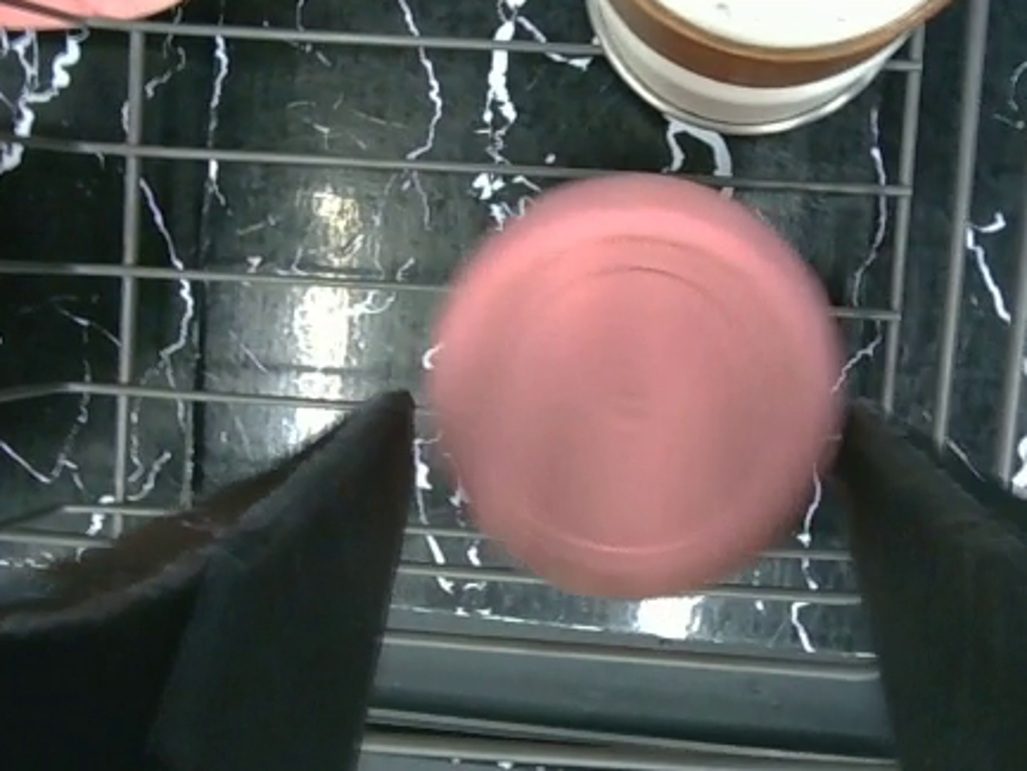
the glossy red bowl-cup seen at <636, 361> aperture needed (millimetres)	52
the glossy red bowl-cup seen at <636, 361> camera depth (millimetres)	117
